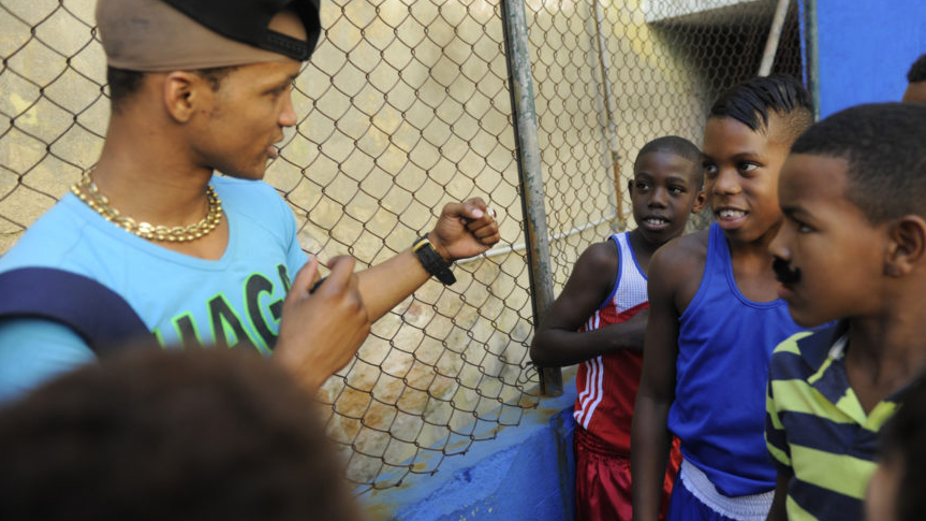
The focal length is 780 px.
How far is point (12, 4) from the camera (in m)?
1.472
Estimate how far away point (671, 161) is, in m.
1.593
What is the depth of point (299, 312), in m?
0.803
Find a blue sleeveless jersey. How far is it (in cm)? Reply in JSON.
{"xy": [726, 378], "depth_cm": 107.2}
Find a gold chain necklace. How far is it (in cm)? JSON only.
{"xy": [145, 228], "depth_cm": 79.6}
